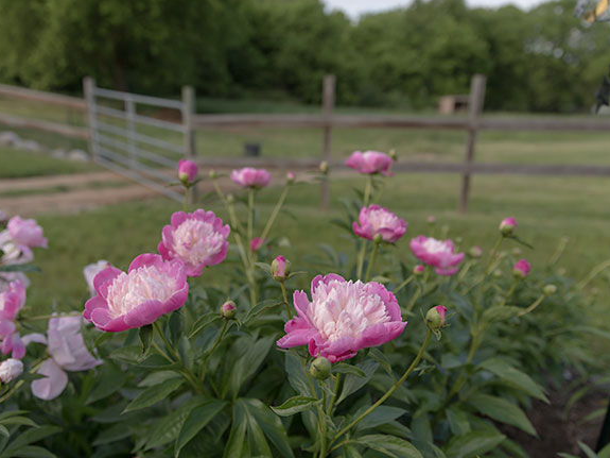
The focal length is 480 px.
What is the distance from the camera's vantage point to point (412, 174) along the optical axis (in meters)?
8.96

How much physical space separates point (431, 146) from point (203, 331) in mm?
14118

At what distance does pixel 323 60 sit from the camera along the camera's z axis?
24.7m

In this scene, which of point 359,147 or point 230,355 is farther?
point 359,147

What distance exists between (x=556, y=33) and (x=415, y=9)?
9.59m

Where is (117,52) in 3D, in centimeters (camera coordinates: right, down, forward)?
(-519, -487, 1338)

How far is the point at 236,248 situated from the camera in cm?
135

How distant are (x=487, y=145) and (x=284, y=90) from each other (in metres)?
12.4

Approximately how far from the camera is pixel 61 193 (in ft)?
16.8

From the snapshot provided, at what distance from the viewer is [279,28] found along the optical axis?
2438 centimetres

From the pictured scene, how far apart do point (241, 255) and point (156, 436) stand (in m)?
0.50

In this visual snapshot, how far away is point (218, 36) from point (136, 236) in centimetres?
1444

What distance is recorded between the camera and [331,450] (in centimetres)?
75

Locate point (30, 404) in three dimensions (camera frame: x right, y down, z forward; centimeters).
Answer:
(-62, 39, 108)

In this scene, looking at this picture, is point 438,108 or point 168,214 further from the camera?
point 438,108

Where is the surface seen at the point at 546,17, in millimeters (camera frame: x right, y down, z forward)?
(14978, -13073, 30060)

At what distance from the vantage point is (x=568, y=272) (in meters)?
2.99

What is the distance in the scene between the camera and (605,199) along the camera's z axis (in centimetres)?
722

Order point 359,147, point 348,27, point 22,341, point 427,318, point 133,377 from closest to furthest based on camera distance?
point 427,318 < point 22,341 < point 133,377 < point 359,147 < point 348,27

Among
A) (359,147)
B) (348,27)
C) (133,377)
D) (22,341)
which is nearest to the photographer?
(22,341)

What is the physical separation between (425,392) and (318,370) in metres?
0.63

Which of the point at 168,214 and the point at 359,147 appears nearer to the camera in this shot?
the point at 168,214

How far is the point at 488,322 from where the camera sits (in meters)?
1.08
